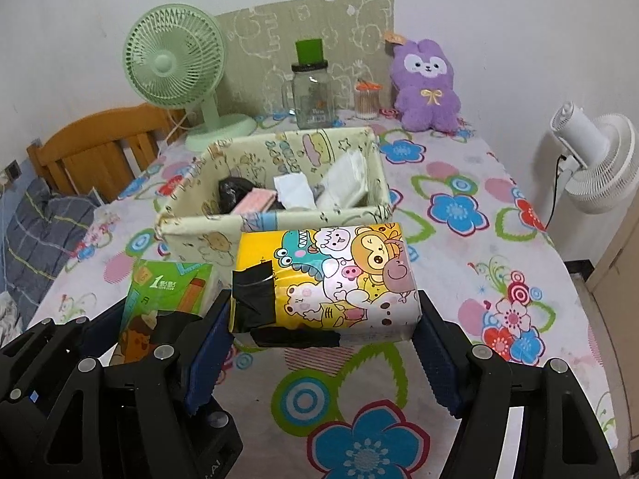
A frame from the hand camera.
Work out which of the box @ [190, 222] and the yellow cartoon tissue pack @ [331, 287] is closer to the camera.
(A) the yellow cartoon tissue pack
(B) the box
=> A
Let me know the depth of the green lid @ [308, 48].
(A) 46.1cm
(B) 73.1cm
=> A
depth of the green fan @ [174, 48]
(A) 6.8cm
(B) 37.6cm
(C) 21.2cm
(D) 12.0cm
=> B
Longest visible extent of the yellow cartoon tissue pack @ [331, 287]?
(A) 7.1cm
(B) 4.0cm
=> A
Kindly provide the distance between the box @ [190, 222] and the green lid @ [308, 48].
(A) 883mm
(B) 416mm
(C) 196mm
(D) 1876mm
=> B
